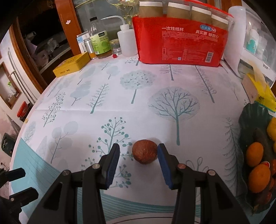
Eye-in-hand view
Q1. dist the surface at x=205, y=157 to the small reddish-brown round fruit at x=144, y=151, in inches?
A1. 3.7 inches

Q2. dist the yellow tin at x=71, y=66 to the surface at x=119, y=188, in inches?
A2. 17.9 inches

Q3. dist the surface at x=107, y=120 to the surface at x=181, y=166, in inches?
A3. 5.8 inches

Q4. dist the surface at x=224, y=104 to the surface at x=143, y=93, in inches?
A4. 7.1 inches

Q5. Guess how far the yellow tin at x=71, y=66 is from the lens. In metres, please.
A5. 0.334 metres

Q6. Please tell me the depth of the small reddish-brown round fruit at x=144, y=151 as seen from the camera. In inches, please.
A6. 4.6 inches

